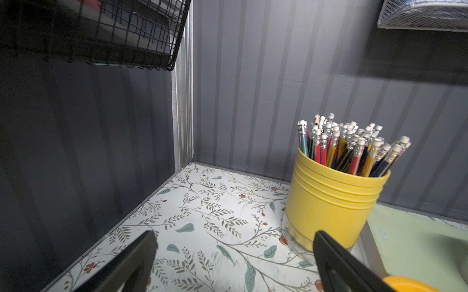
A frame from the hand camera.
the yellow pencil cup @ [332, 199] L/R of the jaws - Right.
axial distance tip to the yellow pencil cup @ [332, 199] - 9.4 centimeters.
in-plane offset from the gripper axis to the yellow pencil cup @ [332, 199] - Right by 12.4 centimeters and down by 6.2 centimeters.
